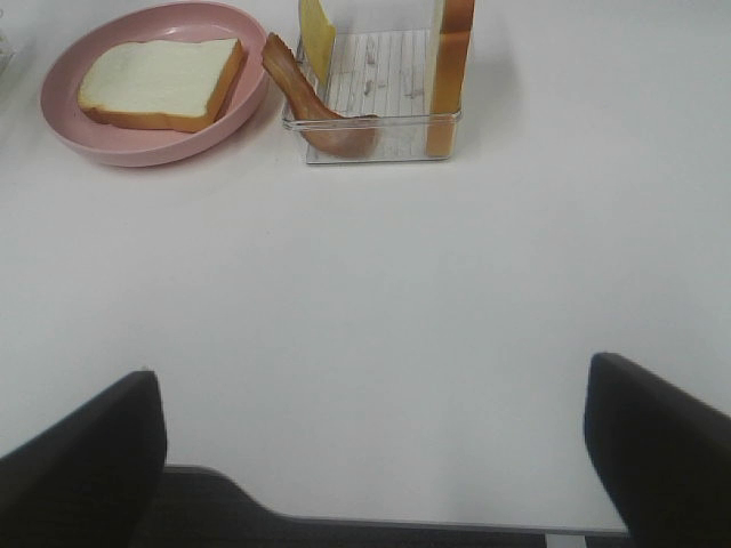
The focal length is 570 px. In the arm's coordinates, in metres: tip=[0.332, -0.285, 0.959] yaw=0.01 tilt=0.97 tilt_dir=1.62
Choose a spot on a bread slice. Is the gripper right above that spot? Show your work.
Bread slice: at (158, 85)
Spot straight below the gripper: below the image
Gap right in the image ~ -0.179 m
Gap up in the image ~ 0.356 m
Image right, in the arm's axes = (cos(yaw), sin(yaw)) = (cos(0.01), sin(0.01)) = (1.000, 0.010)
Image up, in the arm's axes = (-sin(yaw), cos(yaw)) = (-0.010, 1.000)
Move = gap right * image right + gap up * image up = -0.179 * (1.000, 0.010) + 0.356 * (-0.010, 1.000) = (-0.183, 0.354) m
Target = tip + move = (0.332, -0.285) + (-0.183, 0.354) = (0.149, 0.069) m
Length of the move = sqrt((-0.183)**2 + 0.354**2) = 0.399 m
Lined up (within 0.02 m)? 0.399 >= 0.02, so no
